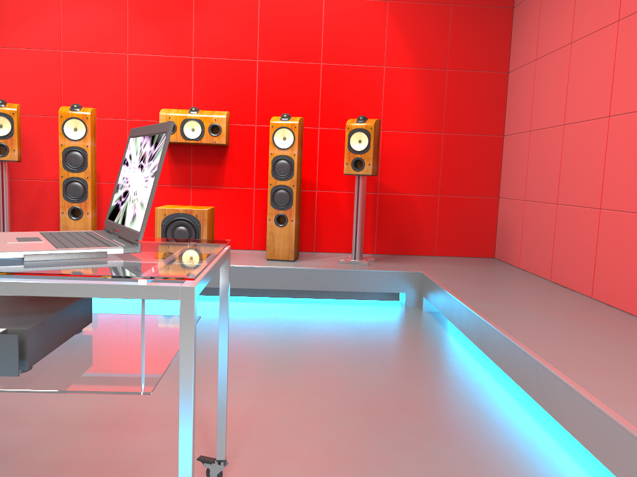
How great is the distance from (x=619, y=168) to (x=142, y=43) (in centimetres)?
343

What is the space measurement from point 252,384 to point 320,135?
8.40 feet

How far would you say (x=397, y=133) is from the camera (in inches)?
174

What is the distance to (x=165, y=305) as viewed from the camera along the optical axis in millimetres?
3555

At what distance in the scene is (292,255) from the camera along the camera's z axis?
3.95 m

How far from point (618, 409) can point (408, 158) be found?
311 cm

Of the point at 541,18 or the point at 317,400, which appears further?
the point at 541,18

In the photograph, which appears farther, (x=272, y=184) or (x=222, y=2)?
(x=222, y=2)

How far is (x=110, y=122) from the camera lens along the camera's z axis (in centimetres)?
431

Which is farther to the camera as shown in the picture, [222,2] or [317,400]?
[222,2]

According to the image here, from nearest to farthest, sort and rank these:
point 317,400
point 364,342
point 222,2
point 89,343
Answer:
point 89,343
point 317,400
point 364,342
point 222,2

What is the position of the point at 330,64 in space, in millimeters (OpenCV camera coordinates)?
(90, -1367, 4336)

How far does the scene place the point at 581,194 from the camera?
3.24 meters

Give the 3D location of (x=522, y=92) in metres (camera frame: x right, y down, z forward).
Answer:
(1.53, -1.09, 4.13)

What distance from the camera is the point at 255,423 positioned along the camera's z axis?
1937 millimetres

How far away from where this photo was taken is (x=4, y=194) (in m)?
3.84

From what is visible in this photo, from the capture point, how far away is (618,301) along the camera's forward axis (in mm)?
2840

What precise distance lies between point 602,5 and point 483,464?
265 cm

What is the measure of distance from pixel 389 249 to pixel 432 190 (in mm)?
593

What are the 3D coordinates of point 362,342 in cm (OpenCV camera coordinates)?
(23, 55, 293)

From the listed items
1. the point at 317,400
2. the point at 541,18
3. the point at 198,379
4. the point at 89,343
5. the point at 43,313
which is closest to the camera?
the point at 43,313

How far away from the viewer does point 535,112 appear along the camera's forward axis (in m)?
3.89

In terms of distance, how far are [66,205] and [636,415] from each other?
11.7ft
